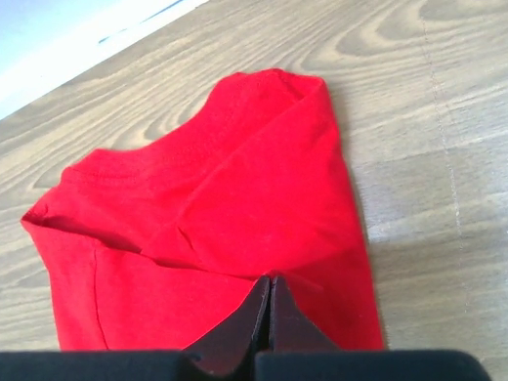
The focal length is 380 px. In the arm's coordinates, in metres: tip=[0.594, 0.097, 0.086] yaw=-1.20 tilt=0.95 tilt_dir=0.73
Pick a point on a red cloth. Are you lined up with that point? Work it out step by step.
Red cloth: at (157, 235)
Spot straight below the gripper: (324, 269)
Offset right in the picture ≈ -0.110 m
Offset up in the picture ≈ 0.019 m
Picture right, in the arm's axes = (cos(yaw), sin(yaw)) = (cos(-1.20), sin(-1.20)) = (0.362, -0.932)
Picture up, in the arm's axes = (-sin(yaw), cos(yaw)) = (0.932, 0.362)
Move = offset right · picture right + offset up · picture up = -0.110 · (0.362, -0.932) + 0.019 · (0.932, 0.362) = (-0.022, 0.109) m
Target = tip + move = (0.594, 0.097) + (-0.022, 0.109) = (0.572, 0.206) m
Distance to move = √((-0.022)² + 0.109²) = 0.111 m
Lined up (within 0.02 m)? 0.111 ≥ 0.02, so no
